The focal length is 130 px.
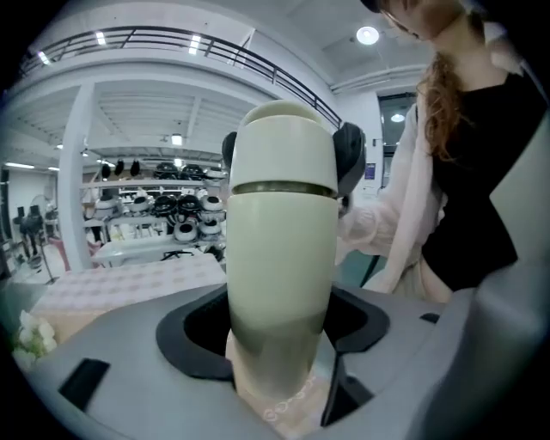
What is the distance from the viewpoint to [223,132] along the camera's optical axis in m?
2.710

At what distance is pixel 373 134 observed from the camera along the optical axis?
2.681 m

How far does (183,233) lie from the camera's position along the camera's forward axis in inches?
56.61

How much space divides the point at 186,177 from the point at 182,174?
0.247ft

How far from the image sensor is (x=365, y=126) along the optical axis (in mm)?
2769

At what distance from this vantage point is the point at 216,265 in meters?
0.453

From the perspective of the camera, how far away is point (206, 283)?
1.146ft

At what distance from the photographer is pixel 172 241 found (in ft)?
4.876

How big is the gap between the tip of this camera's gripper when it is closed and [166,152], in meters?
2.164

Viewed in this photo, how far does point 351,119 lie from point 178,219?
4.843m

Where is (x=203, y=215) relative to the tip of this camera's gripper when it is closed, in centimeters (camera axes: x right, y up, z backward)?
(-94.1, 11.1, -142.8)

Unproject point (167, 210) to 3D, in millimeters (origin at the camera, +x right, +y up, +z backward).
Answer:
(-1254, 111, -1240)

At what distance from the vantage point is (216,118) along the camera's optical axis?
2.125 metres

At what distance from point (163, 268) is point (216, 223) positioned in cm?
141.9

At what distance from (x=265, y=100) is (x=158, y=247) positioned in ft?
8.386

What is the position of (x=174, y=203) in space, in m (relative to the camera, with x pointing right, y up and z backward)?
(-1.269, 0.206, -1.369)

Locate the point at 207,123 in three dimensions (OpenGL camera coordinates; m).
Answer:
(-1.485, 2.095, -2.243)

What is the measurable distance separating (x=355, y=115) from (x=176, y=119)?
4.635 metres

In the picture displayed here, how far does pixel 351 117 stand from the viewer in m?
2.979

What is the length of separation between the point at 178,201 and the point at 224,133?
2317 millimetres
